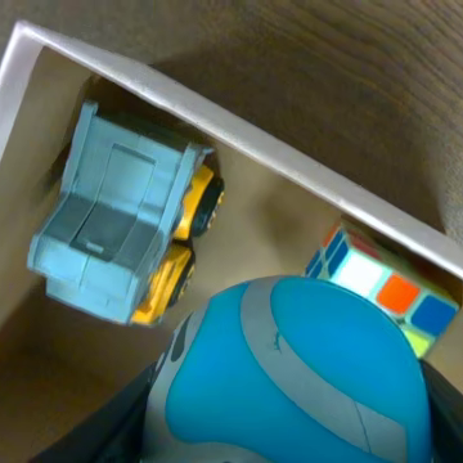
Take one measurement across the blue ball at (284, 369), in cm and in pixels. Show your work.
Physical size ≈ 5.1 cm
Opposite edges: (158, 369), (421, 369)
Size in the image = 421 − 158 = 263 px
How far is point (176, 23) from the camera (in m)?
0.209
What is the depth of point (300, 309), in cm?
8.3
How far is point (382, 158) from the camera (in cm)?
22.2
